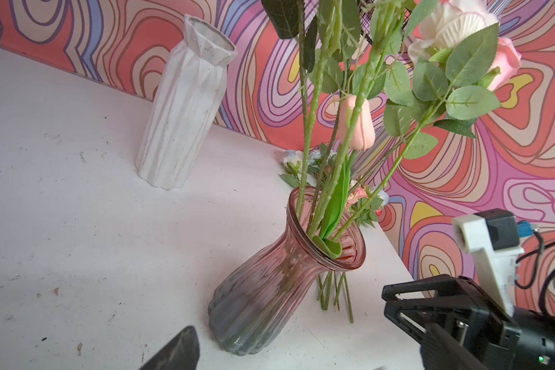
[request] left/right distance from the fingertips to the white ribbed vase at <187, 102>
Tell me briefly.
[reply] Measured left/right from the fingertips, the white ribbed vase at <187, 102> sits 164 millimeters left.
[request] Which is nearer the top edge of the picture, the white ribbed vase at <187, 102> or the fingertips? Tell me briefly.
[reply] The white ribbed vase at <187, 102> is nearer the top of the picture than the fingertips.
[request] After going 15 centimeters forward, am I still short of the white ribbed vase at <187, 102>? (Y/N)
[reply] Y
